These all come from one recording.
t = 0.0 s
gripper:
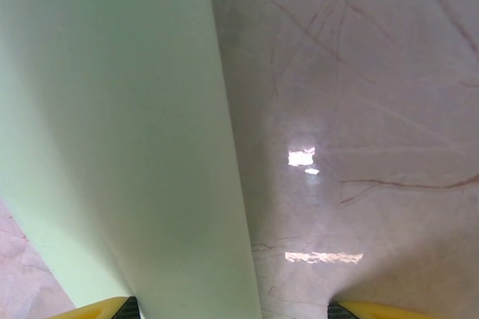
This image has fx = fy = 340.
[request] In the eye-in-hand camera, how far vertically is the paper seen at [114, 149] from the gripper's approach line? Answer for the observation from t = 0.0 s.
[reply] 4.5 centimeters up
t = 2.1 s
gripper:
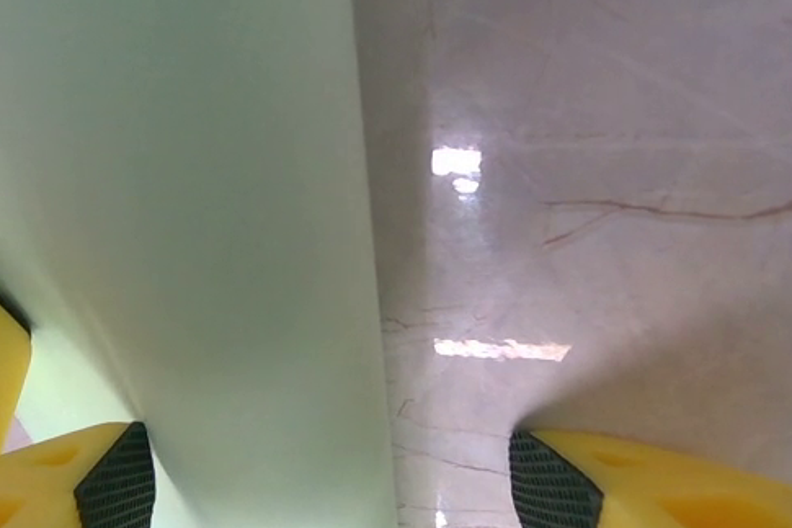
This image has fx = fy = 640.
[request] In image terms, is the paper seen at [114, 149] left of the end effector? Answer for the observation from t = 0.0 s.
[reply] yes
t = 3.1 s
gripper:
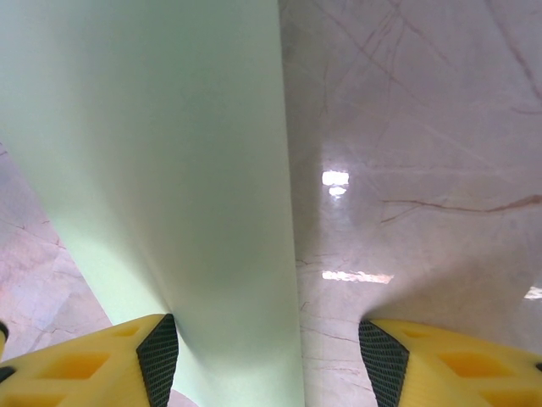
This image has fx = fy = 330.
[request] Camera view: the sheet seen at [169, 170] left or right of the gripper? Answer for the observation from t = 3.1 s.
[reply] left
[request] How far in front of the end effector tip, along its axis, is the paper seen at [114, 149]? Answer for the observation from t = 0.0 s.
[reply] about 0.7 centimeters
